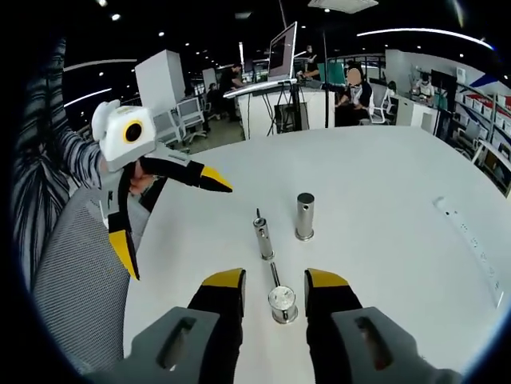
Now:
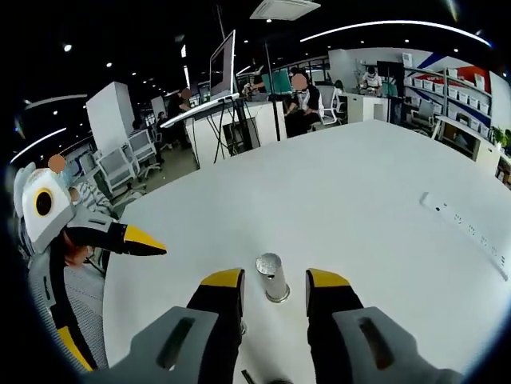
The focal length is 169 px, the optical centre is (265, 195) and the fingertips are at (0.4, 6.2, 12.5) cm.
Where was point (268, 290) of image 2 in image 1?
[298, 226]
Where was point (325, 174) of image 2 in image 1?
[359, 162]
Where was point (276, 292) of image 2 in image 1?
[304, 229]
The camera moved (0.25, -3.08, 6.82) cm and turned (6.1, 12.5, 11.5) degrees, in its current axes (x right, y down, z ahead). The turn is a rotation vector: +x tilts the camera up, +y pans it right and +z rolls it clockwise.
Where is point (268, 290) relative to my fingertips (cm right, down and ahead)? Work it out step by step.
Match in image 1: (298, 226)
Lens distortion: too large to triangulate
Depth by eye ≈ 13.7 cm
Right of the camera ≈ 0.3 cm
Down from the camera ≈ 8.6 cm
From the fingertips = (right, down, depth) − fingertips = (0.3, 8.6, 13.7) − (0.4, 6.2, 12.5) = (-0.1, 2.4, 1.2) cm
Would closing now pinch that exact spot? no
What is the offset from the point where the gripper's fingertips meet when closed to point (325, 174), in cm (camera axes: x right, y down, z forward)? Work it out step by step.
Match in image 1: (359, 162)
Lens distortion: too large to triangulate
Depth by eye ≈ 33.3 cm
Right of the camera ≈ 12.3 cm
Down from the camera ≈ -4.3 cm
From the fingertips = (right, down, depth) − fingertips = (12.3, -4.3, 33.3) − (0.4, 6.2, 12.5) = (11.9, -10.5, 20.8) cm
Would closing now pinch that exact spot? no
